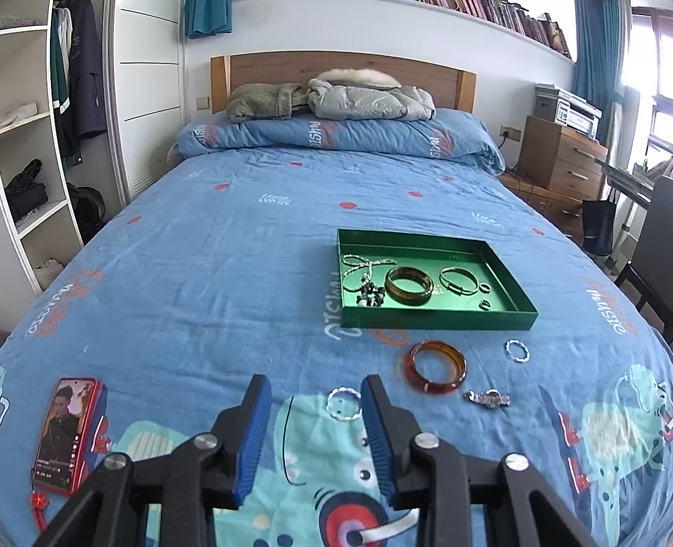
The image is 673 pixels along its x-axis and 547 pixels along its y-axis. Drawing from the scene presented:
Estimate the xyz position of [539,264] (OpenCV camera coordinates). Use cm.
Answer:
(45.8, -3.0, 59.0)

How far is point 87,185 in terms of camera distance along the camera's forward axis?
3.663ft

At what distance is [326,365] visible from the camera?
13.39 inches

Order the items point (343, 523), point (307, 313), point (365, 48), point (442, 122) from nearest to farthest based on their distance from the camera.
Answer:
1. point (343, 523)
2. point (307, 313)
3. point (442, 122)
4. point (365, 48)

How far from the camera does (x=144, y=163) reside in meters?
1.280

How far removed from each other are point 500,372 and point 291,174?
2.689 feet

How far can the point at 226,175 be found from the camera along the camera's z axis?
93.7 cm

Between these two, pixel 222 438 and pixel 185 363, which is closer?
pixel 222 438

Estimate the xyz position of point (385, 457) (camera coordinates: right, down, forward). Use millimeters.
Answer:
(14, 50, 74)

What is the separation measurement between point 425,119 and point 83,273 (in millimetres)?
1457

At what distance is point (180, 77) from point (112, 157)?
0.794 m

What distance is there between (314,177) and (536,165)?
1.582 metres

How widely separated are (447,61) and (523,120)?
0.660 meters

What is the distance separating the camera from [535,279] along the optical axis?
53.3 cm

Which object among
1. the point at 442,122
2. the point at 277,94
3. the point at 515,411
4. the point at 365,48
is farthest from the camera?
the point at 365,48

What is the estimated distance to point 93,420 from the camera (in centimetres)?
24.4

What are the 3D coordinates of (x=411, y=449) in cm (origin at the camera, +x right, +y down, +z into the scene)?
(2.1, 4.7, 7.3)

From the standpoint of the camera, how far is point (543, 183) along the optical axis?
1.559 metres

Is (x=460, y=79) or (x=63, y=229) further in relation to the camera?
(x=460, y=79)

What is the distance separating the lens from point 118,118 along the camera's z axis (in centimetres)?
99.6

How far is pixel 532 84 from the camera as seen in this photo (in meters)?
1.491

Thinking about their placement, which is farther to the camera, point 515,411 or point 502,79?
point 502,79

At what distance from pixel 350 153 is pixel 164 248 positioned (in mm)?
941
